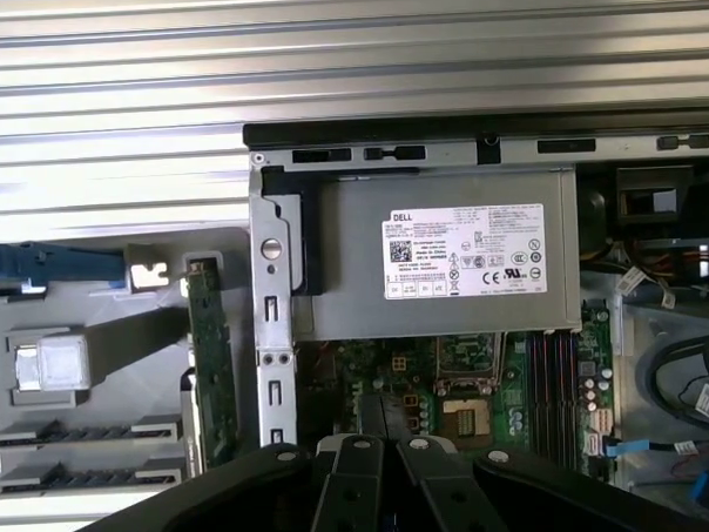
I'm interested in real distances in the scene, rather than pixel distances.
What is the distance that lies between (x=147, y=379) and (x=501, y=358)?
11.11 inches

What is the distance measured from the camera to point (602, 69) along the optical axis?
368 millimetres

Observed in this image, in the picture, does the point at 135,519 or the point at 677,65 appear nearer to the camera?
the point at 135,519

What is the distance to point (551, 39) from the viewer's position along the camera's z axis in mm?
368

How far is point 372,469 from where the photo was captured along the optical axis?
101 mm

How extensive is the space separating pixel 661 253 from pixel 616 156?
175mm

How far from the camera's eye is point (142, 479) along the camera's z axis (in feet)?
1.17

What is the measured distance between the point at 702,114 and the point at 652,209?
4.6 centimetres

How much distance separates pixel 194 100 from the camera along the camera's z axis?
1.235 ft

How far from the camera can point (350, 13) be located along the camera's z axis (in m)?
0.37

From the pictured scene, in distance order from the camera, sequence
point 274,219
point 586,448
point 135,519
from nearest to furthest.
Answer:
point 135,519 → point 274,219 → point 586,448

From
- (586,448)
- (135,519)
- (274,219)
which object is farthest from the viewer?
(586,448)

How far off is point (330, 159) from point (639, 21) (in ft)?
1.04

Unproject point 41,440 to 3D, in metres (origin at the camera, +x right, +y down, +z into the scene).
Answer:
(-0.243, 0.136, 0.353)

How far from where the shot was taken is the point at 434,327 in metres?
0.22

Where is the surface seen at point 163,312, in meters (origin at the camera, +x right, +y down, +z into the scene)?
(-0.147, 0.036, 0.354)

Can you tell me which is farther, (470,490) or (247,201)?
(247,201)

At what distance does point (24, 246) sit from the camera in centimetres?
24.3

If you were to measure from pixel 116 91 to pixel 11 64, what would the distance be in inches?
3.60

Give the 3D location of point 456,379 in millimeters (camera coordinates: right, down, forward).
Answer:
(78, 88, 360)

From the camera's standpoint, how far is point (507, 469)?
10.1cm

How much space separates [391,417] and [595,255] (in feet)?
0.94
